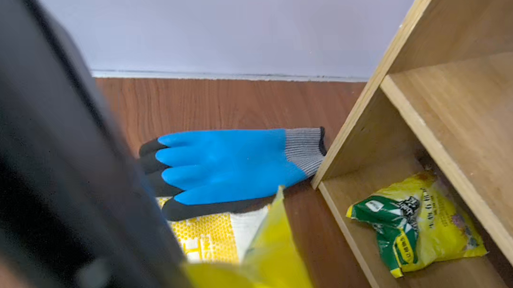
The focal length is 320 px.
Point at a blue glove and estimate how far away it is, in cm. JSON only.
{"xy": [220, 169], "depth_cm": 38.7}
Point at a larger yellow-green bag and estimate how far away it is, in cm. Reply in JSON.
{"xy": [426, 231], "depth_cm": 35.7}
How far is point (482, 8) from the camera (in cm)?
23.9
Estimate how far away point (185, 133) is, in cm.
40.6
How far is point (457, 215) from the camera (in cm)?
37.9
